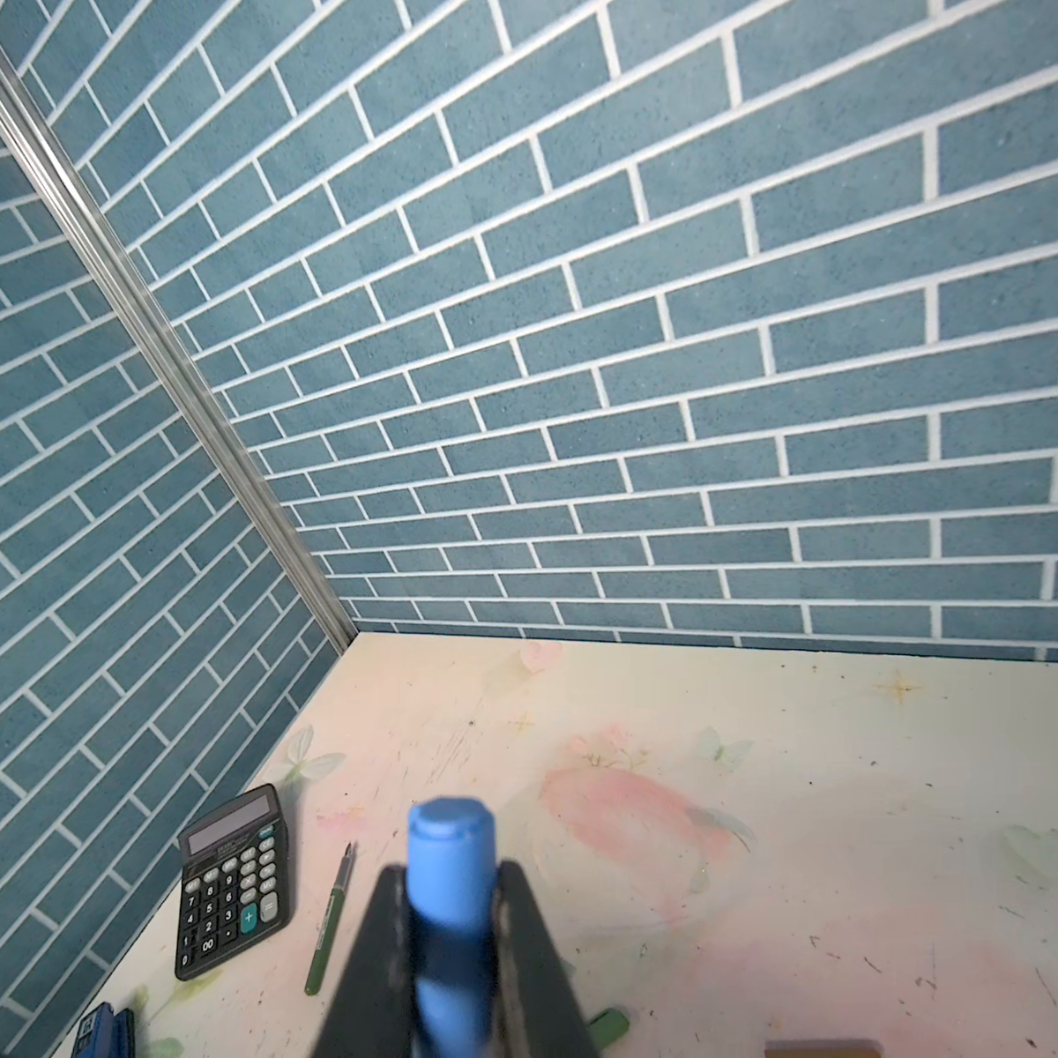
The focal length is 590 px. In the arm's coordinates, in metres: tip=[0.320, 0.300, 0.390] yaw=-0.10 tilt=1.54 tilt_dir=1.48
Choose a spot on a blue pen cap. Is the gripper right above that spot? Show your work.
Blue pen cap: at (448, 875)
Spot straight below the gripper: below the picture
Gap right in the picture ≈ 0.008 m
Gap up in the picture ≈ -0.008 m, ignoring height (the point only appears above the landing spot because of the viewpoint)
Picture right, in the arm's axes = (cos(yaw), sin(yaw)) = (cos(-0.10), sin(-0.10)) = (0.995, -0.100)
Picture up, in the arm's axes = (-sin(yaw), cos(yaw)) = (0.100, 0.995)
Move = gap right × picture right + gap up × picture up = 0.008 × (0.995, -0.100) + (-0.008) × (0.100, 0.995) = (0.007, -0.009) m
New position = tip + move = (0.320, 0.300) + (0.007, -0.009) = (0.327, 0.291) m
Length of the move = √(0.007² + (-0.009)²) = 0.011 m
Lined up (within 0.02 m)? 0.011 < 0.02, so yes
